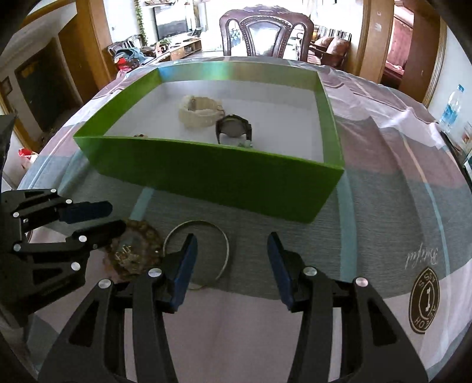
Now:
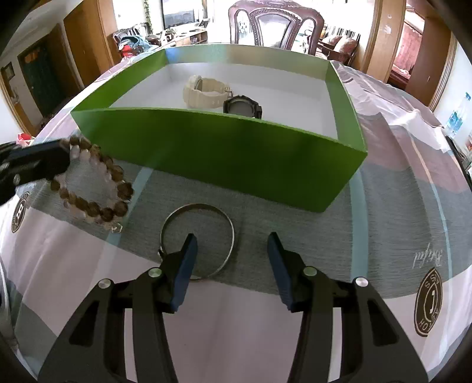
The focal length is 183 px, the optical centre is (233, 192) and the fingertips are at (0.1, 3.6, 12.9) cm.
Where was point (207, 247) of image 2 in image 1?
[205, 259]
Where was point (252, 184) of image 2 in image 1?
[244, 201]
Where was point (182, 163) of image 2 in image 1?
[180, 184]
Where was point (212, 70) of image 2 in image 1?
[204, 87]
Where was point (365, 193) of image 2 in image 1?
[353, 201]
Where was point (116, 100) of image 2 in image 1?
[114, 122]
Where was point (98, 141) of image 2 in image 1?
[100, 163]
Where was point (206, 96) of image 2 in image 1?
[199, 116]
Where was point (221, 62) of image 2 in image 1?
[213, 79]
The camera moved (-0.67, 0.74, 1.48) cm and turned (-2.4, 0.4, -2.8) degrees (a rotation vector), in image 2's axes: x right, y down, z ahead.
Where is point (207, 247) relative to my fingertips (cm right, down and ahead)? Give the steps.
Same point in image 1: (205, 259)
Lens distortion: small
Without the rotation = (205, 259) rotated by (2.4, -0.4, 2.8) degrees = (201, 249)
Parallax in x = 201 - 207 = -6 px, too small to triangulate
Estimated depth ~ 13.0 cm
Right of the camera = (x - centre x) * depth / focal length = (207 - 233) * 13.0 / 183 = -1.8 cm
Down from the camera = (y - centre y) * depth / focal length = (247 - 192) * 13.0 / 183 = 3.9 cm
Offset = (right, down, depth) - fingertips = (-1.8, 3.9, 13.0) - (0.1, 3.6, 12.9) = (-1.9, 0.3, 0.1) cm
If I closed now, would that point be between the fingertips? maybe
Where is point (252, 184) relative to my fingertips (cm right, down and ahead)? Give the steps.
Same point in image 1: (244, 201)
Lens distortion: small
Without the rotation = (244, 201) rotated by (2.4, -0.4, 2.8) degrees = (242, 194)
Parallax in x = 242 - 252 = -10 px
Pixels from centre = 242 - 233 = 9 px
Depth = (focal length * move right - pixels from centre * move ahead) / parallax = (183 * (-0.67) - 9 * 1.48) / (-10) = (-122.61 - 13.32) / (-10) = -135.93 / (-10) = 13.6 cm
Right of the camera = (x - centre x) * depth / focal length = (252 - 233) * 13.6 / 183 = 1.4 cm
Down from the camera = (y - centre y) * depth / focal length = (184 - 192) * 13.6 / 183 = -0.6 cm
Offset = (right, down, depth) - fingertips = (1.4, -0.6, 13.6) - (0.1, 3.6, 12.9) = (1.3, -4.2, 0.7) cm
If I closed now, would that point be between the fingertips? no
